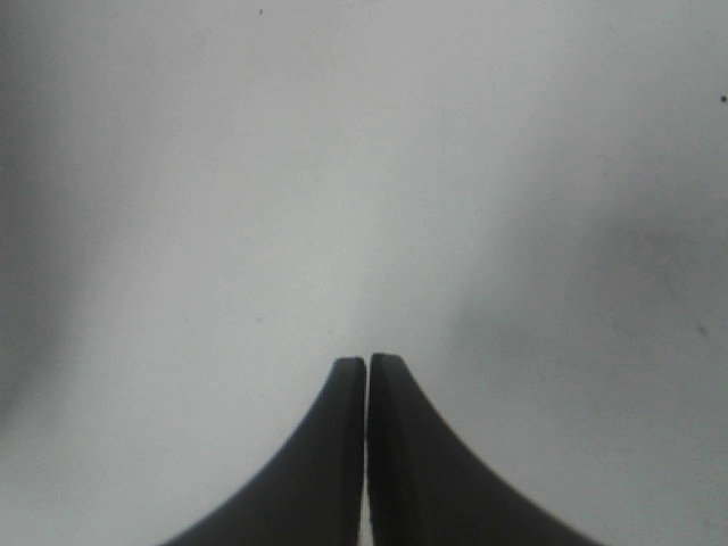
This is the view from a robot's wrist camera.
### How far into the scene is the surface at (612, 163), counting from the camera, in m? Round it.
Its depth is about 0.20 metres.

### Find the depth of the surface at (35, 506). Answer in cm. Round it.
It's 24 centimetres away.

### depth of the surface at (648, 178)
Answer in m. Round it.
Somewhere near 0.19 metres.

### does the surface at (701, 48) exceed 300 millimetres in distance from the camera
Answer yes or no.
no

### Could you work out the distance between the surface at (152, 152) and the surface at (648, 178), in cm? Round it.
About 18 centimetres.

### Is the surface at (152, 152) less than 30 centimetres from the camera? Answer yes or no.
yes

